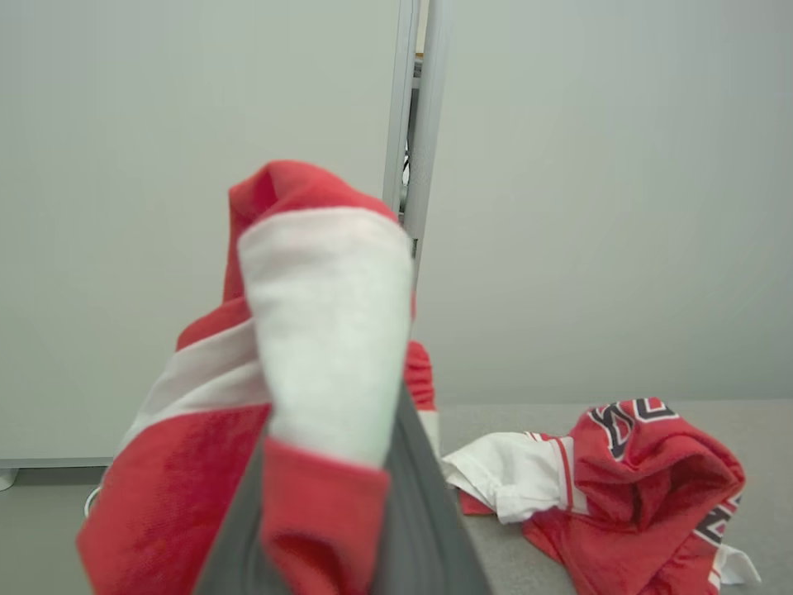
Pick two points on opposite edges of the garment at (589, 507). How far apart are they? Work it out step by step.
Actual size ≈ 14.6 cm
Edges: (500, 519), (742, 487)
Apparent size = √((742 - 500)² + (519 - 487)²) = 244 px
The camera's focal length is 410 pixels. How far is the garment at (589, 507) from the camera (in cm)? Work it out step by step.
Depth = focal length · actual size / apparent size = 410 · 14.6 / 244 = 24.5 cm
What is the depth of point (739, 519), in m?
0.307
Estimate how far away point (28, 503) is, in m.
0.720
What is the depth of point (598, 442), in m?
0.265
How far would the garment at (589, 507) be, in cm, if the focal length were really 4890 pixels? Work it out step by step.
Depth = focal length · actual size / apparent size = 4890 · 14.6 / 244 = 292.6 cm
